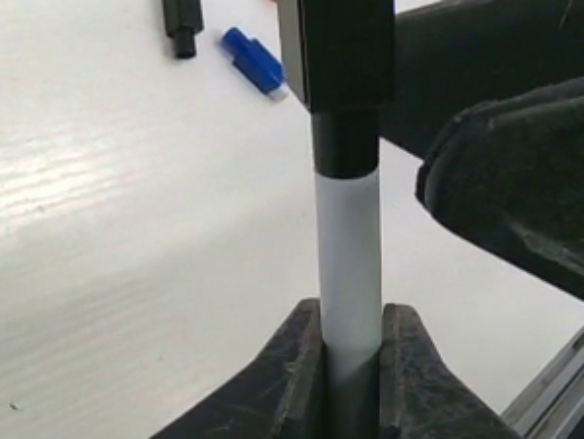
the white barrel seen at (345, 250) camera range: 4 in.
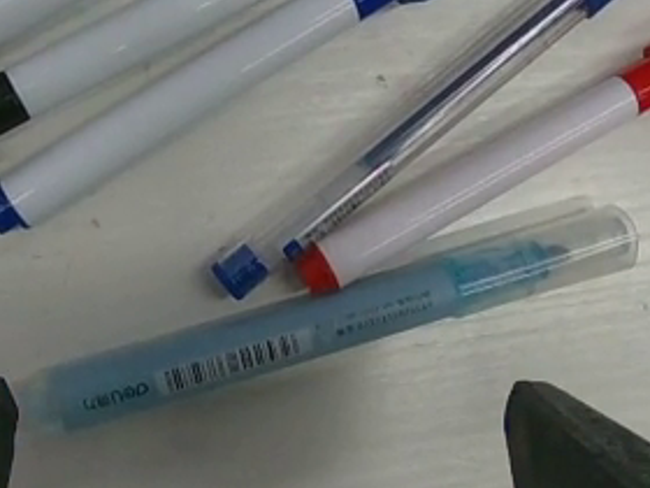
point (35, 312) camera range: 6 in.
